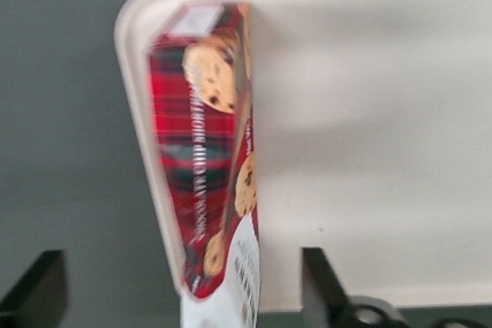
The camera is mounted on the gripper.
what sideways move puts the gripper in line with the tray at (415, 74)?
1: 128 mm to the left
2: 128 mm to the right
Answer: 2
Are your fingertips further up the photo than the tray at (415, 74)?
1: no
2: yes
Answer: 1
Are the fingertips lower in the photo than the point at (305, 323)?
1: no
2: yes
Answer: 1
